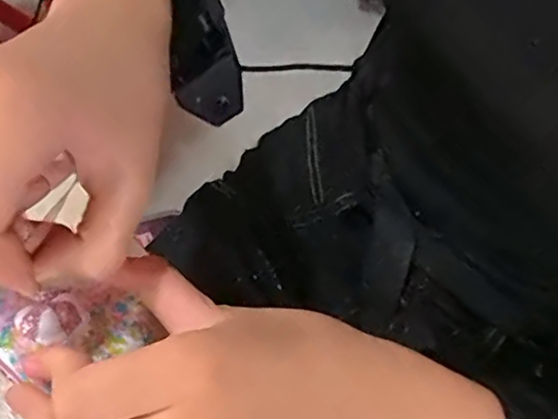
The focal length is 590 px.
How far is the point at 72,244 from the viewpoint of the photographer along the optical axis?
201 mm

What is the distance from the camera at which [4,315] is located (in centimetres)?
21.8

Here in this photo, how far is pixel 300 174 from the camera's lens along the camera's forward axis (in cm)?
44.7

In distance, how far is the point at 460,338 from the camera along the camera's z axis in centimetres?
34.6

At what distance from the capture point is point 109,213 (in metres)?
0.203

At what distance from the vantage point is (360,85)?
0.421 m

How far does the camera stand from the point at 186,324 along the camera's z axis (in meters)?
0.219

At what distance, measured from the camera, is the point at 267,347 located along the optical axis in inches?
7.73

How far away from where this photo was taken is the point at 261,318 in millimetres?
218
